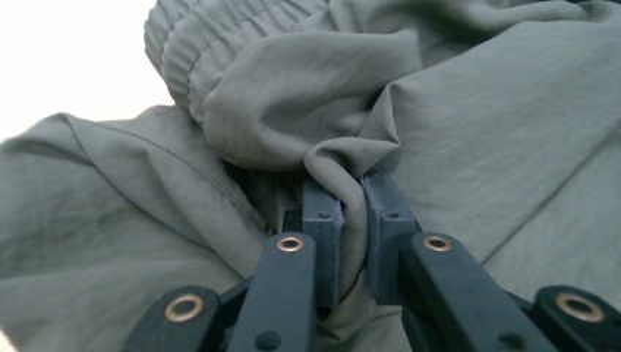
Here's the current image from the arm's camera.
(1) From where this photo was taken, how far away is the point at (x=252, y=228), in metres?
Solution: 0.102 m.
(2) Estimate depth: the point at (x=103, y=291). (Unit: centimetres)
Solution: 9.0 cm from the camera.
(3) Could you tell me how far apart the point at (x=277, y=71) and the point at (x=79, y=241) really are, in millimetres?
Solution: My estimate is 80 mm.
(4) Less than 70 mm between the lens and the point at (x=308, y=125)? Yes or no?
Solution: No.
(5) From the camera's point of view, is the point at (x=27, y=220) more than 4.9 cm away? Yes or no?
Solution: Yes.
